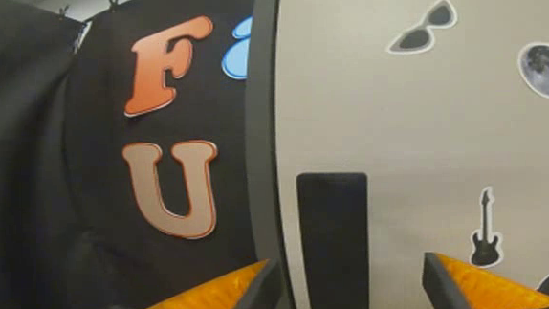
Do you have the cabinet door in sight? Write 1 for yes and 0 for no.
Answer: 1
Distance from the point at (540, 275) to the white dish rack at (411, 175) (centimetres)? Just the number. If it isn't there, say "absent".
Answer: absent
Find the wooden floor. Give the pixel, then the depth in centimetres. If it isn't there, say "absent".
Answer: absent
